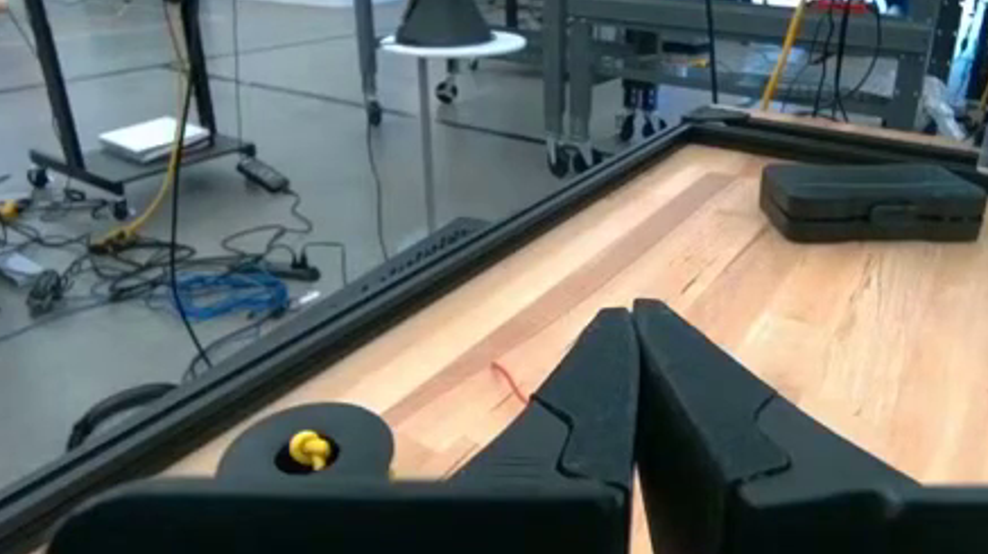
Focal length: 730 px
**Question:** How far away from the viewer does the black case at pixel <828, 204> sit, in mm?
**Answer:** 555 mm

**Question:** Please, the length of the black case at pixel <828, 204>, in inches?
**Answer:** 6.6 in

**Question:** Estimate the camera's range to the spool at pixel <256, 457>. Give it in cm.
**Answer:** 28.6 cm

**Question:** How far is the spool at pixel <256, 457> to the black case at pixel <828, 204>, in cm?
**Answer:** 43.1 cm

